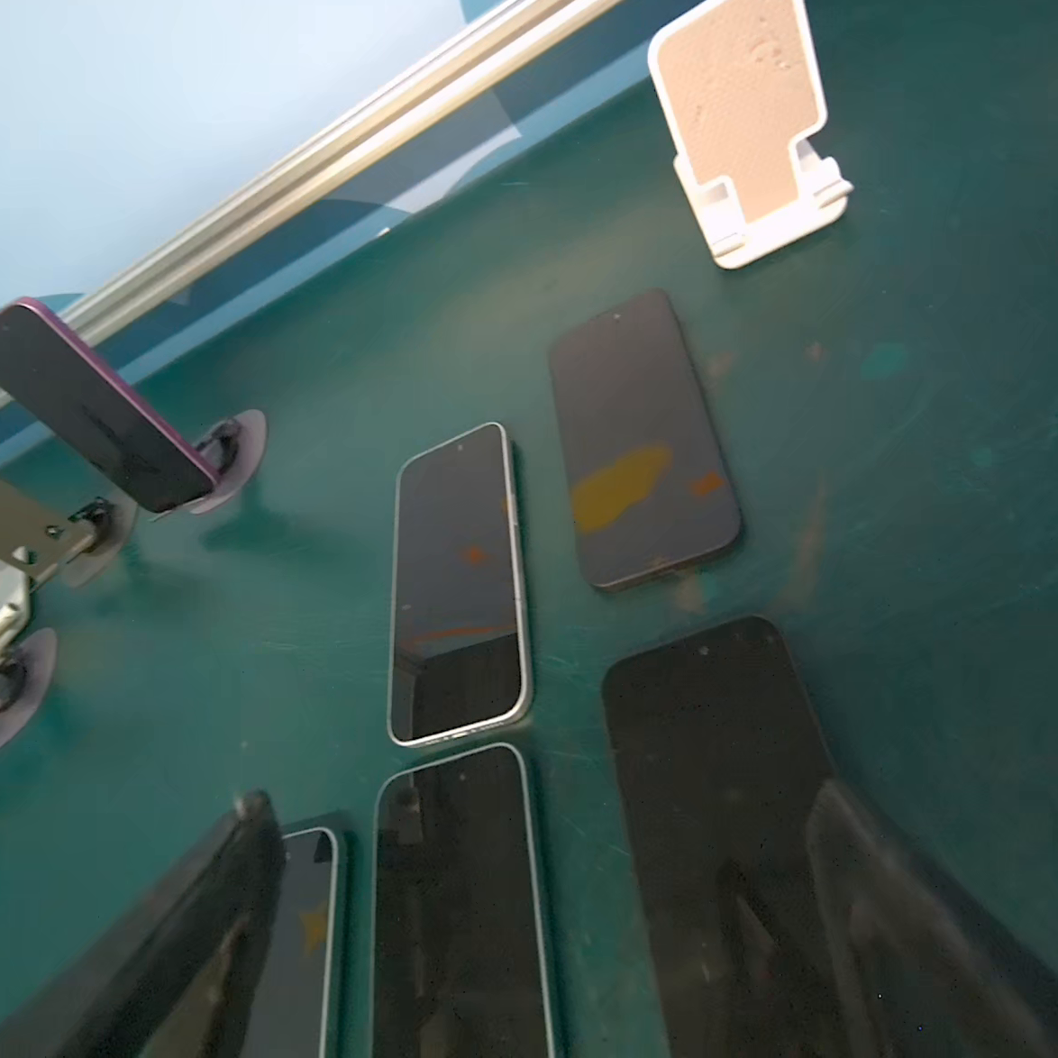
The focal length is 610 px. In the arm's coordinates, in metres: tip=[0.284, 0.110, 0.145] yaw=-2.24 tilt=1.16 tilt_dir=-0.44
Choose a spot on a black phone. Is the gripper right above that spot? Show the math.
Black phone: at (460, 939)
Going straight down, the gripper lands at: (723, 885)
Gap right in the picture: about -0.096 m
Gap up in the picture: about -0.011 m
Picture right, in the arm's axes = (cos(yaw), sin(yaw)) = (cos(-2.24), sin(-2.24)) = (-0.620, -0.784)
Picture up, in the arm's axes = (-sin(yaw), cos(yaw)) = (0.784, -0.620)
Move = gap right * picture right + gap up * picture up = -0.096 * (-0.620, -0.784) + (-0.011) * (0.784, -0.620) = (0.051, 0.082) m
New position = tip + move = (0.284, 0.110) + (0.051, 0.082) = (0.335, 0.192) m
Length of the move = sqrt(0.051^2 + 0.082^2) = 0.097 m
Lined up (within 0.02 m)? 0.097 >= 0.02, so no
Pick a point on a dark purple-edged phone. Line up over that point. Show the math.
Dark purple-edged phone: at (27, 350)
Going straight down, the gripper lands at: (723, 885)
Gap right in the picture: about -0.318 m
Gap up in the picture: about 0.249 m
Picture right, in the arm's axes = (cos(yaw), sin(yaw)) = (cos(-2.24), sin(-2.24)) = (-0.620, -0.784)
Picture up, in the arm's axes = (-sin(yaw), cos(yaw)) = (0.784, -0.620)
Move = gap right * picture right + gap up * picture up = -0.318 * (-0.620, -0.784) + 0.249 * (0.784, -0.620) = (0.392, 0.095) m
New position = tip + move = (0.284, 0.110) + (0.392, 0.095) = (0.676, 0.205) m
Length of the move = sqrt(0.392^2 + 0.095^2) = 0.403 m
Lined up before moving (within 0.02 m)? 0.403 >= 0.02, so no
